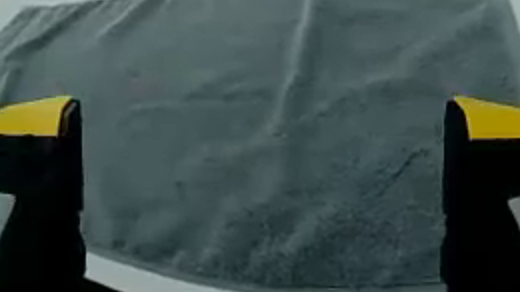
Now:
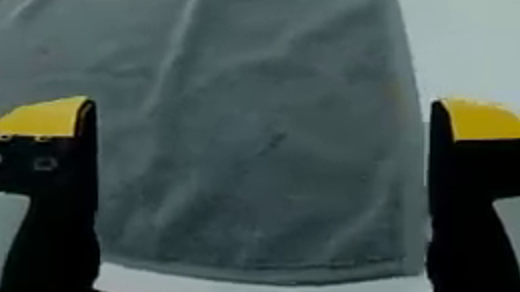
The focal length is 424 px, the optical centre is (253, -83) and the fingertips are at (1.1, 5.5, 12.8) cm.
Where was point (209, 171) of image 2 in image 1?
[337, 195]
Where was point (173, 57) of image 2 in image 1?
[290, 79]
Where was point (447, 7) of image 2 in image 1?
out of view
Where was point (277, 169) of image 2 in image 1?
[411, 189]
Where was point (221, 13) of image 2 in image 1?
[334, 33]
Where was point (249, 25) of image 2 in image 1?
[365, 45]
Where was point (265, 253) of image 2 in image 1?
[404, 272]
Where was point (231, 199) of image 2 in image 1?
[361, 221]
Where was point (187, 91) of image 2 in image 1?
[307, 114]
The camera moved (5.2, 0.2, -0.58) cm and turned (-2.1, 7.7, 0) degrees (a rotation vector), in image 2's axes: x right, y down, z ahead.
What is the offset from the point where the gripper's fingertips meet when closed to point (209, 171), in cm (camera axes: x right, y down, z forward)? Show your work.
In image 1: (337, 195)
Lens distortion: too large to triangulate
Depth by eye ≈ 23.9 cm
Right of the camera ≈ -2.9 cm
Down from the camera ≈ 16.5 cm
From the fingertips = (right, down, depth) − fingertips = (-2.9, 16.5, 23.9) − (1.1, 5.5, 12.8) = (-4.0, 11.0, 11.1) cm
Between the fingers? no
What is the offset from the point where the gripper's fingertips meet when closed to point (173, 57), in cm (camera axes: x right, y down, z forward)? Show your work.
In image 1: (290, 79)
Lens distortion: too large to triangulate
Depth by eye ≈ 34.3 cm
Right of the camera ≈ -6.8 cm
Down from the camera ≈ 11.9 cm
From the fingertips = (right, down, depth) − fingertips = (-6.8, 11.9, 34.3) − (1.1, 5.5, 12.8) = (-7.9, 6.4, 21.5) cm
Between the fingers? no
